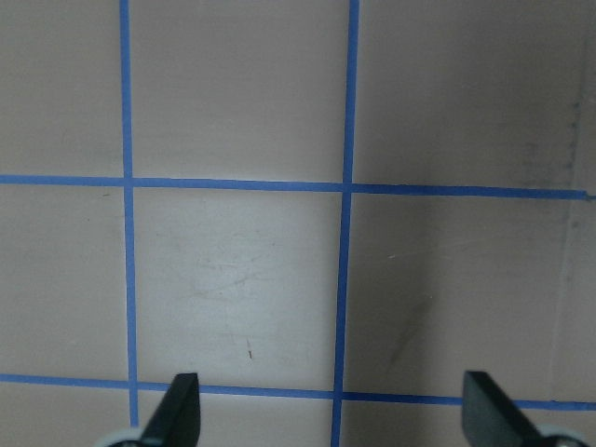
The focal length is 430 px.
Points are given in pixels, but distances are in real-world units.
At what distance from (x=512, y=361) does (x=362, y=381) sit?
0.171 metres

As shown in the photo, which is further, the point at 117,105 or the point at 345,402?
the point at 345,402

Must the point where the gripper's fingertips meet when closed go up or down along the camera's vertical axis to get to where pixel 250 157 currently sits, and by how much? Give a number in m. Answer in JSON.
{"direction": "up", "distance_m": 0.129}

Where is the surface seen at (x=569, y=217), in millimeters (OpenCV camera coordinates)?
(288, -6, 462)

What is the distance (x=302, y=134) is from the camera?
18.23 inches

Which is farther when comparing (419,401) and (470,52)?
(419,401)

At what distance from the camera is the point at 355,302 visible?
1.592 feet

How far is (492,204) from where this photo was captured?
46.4cm

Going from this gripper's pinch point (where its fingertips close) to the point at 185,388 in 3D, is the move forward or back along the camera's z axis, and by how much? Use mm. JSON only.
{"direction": "back", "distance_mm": 29}

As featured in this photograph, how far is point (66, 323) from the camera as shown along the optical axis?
50.5 centimetres

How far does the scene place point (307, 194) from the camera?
1.546 feet

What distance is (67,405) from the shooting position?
51.9 cm

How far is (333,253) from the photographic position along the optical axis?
0.479 meters

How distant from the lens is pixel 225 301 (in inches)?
19.39

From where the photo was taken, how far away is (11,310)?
0.506 metres

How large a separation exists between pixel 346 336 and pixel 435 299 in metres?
0.108

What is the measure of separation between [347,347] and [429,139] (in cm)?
24.9

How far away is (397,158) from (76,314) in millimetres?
407

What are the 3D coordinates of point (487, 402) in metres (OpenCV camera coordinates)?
(0.055, 0.053, 0.126)

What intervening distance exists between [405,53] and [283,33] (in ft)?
0.423

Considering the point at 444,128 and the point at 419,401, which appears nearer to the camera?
the point at 444,128

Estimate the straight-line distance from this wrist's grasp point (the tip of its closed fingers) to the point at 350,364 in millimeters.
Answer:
354

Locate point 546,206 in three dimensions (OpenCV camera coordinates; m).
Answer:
(0.262, -0.018, 0.462)

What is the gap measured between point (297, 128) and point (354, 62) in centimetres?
8.9

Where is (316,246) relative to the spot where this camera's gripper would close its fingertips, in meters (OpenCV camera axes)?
(0.004, -0.032, 0.318)
